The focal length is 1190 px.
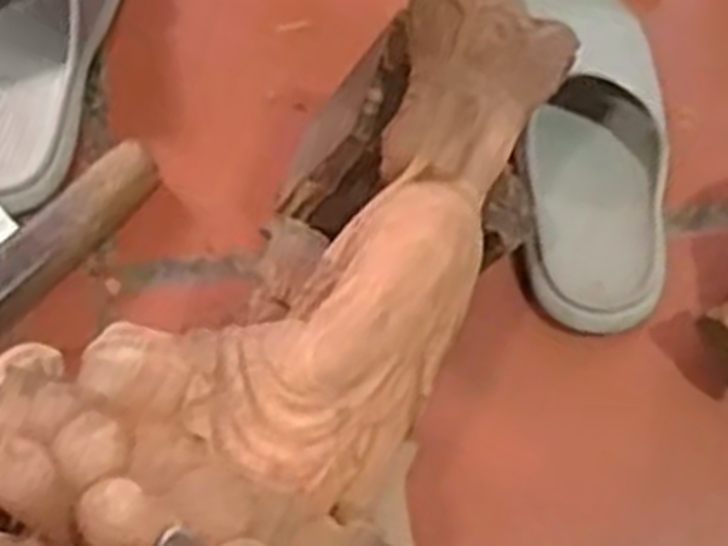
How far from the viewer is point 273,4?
86.2 centimetres

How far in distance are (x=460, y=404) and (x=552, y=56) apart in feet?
0.746

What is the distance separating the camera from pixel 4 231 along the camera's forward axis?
0.741 m

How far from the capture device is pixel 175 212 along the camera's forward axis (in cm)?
78.3

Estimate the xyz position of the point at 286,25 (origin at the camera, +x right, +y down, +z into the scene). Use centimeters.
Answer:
(-5.4, -17.1, 84.1)

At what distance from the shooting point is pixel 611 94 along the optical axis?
2.565ft

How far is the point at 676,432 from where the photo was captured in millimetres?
729

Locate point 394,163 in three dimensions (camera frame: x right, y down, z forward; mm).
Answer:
(15, -53, 601)

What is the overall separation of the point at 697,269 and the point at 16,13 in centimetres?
47.3

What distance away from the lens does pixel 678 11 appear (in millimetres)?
850

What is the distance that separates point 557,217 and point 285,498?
334mm

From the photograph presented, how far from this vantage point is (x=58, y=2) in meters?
0.786

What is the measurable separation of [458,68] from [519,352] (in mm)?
217

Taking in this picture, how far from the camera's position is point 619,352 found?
745 mm

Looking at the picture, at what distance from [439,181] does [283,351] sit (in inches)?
4.83

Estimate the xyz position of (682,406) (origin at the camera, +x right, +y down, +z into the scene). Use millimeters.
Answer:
(196, 84, 735)

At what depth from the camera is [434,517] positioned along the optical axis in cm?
70.2

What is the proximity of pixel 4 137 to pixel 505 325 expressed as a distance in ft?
1.126
